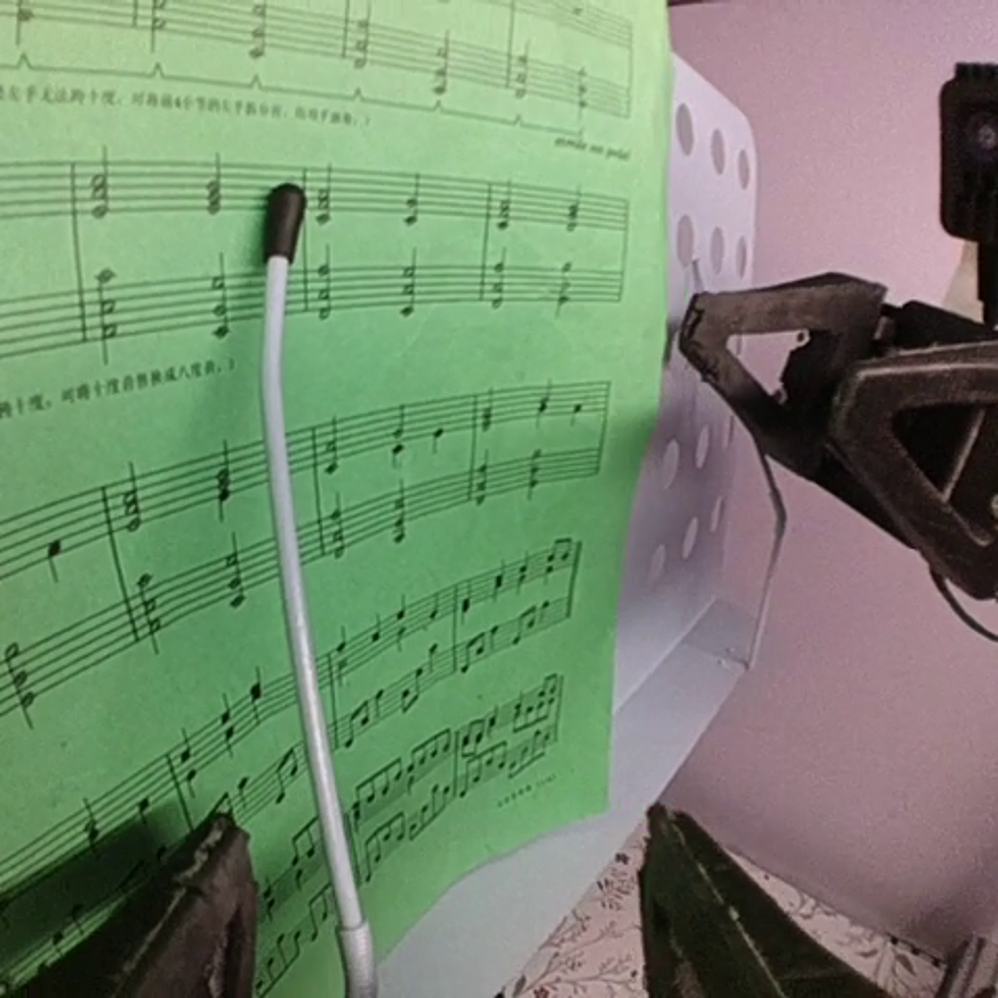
### sideways and vertical correction to aim the gripper at the green page (m)? Leave out the unit. Count right and down as positive.
-0.053, -0.037

